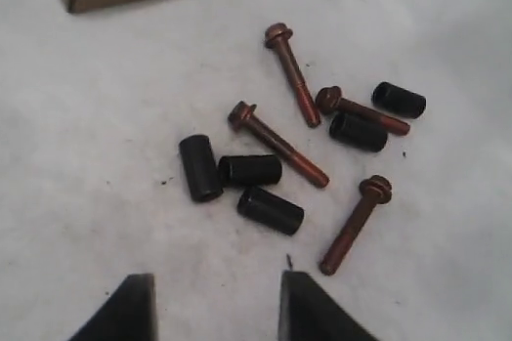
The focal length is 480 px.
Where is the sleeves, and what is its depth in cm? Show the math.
Pixel: (250, 168)
Edges: (219, 171), (281, 170)
Size in pixels = sqrt((281 - 219)^2 + (171 - 170)^2) = 62 px
Real size: about 3.2 cm
Distance from the camera = focal length * real size / size in pixels = 480 * 3.2 / 62 = 24.8 cm
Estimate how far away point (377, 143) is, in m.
0.282
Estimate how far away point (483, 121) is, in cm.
33.8
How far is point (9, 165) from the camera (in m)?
0.205
